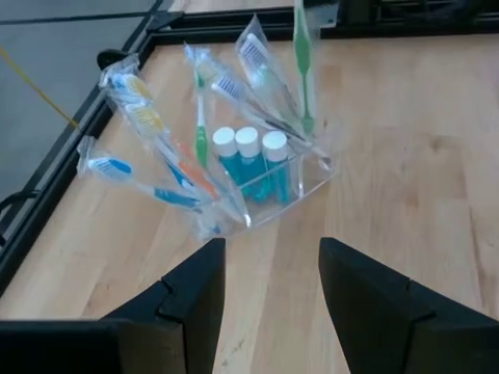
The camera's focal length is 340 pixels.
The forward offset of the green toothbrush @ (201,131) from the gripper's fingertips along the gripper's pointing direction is 239 millimeters.
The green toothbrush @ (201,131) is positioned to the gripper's left.
